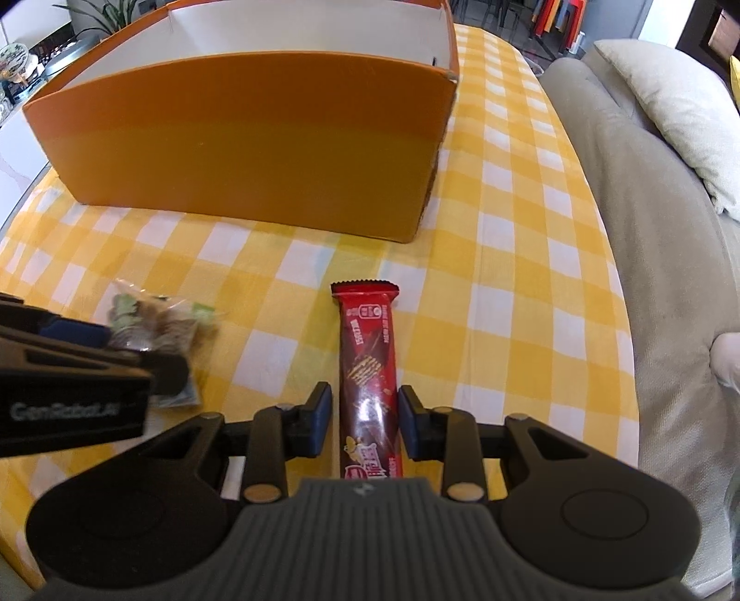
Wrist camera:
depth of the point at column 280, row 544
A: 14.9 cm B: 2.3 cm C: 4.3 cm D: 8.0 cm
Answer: C
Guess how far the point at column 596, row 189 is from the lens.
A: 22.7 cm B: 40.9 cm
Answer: B
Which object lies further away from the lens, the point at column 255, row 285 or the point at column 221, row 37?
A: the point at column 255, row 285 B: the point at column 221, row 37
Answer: B
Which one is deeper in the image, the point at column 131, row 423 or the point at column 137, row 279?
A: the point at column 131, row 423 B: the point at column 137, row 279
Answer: B
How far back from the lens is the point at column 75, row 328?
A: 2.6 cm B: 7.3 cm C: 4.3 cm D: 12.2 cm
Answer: D
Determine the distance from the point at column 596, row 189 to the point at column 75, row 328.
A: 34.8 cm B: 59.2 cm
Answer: B
